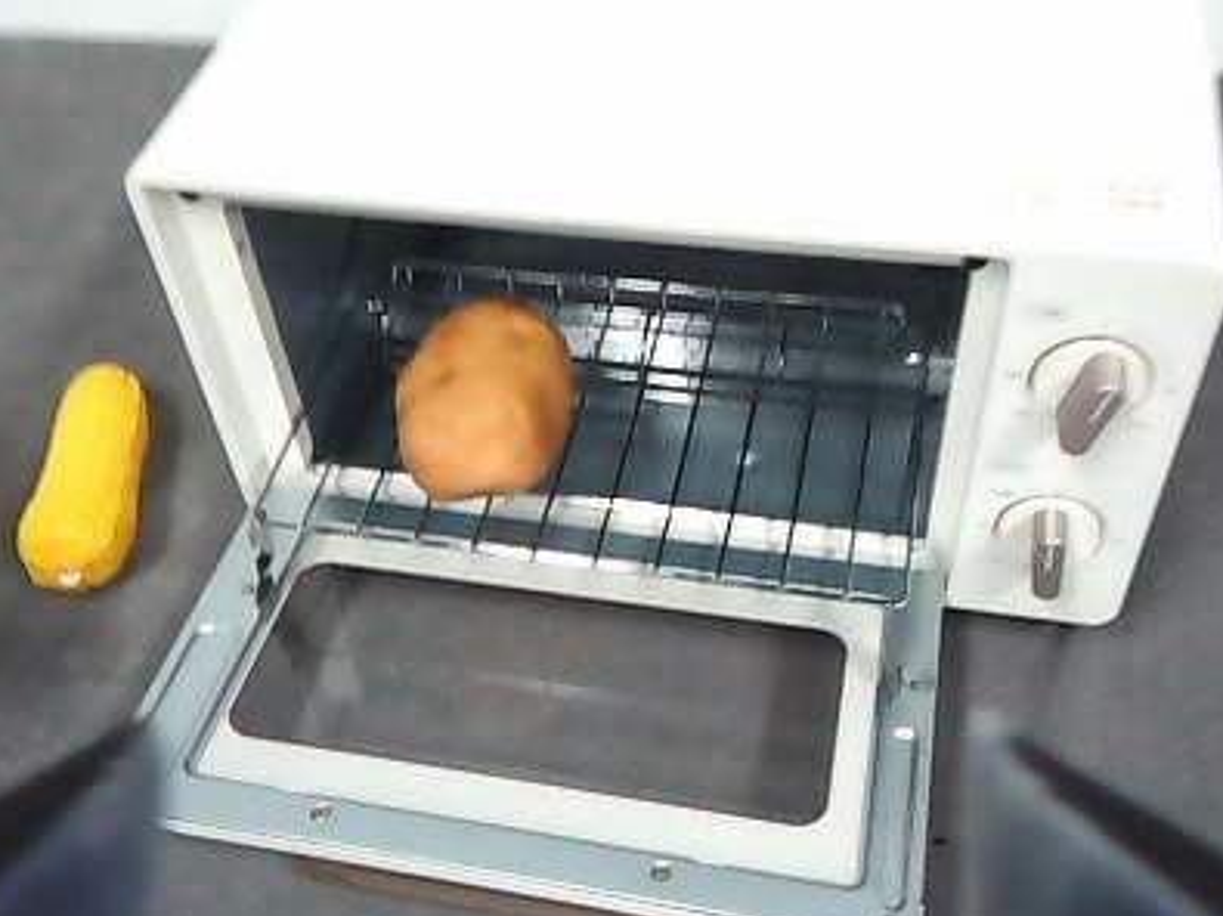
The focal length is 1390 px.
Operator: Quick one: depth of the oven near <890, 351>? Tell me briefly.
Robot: In camera coordinates, the oven near <890, 351> has a depth of 64.5 cm.
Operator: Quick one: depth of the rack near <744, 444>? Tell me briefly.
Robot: In camera coordinates, the rack near <744, 444> has a depth of 61.9 cm.
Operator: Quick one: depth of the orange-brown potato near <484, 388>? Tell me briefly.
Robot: In camera coordinates, the orange-brown potato near <484, 388> has a depth of 49.5 cm.
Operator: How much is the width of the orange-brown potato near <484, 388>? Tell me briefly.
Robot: The orange-brown potato near <484, 388> is approximately 6.5 cm in width.
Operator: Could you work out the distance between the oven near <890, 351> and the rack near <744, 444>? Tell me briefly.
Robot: The real-world distance between the oven near <890, 351> and the rack near <744, 444> is approximately 8.7 cm.
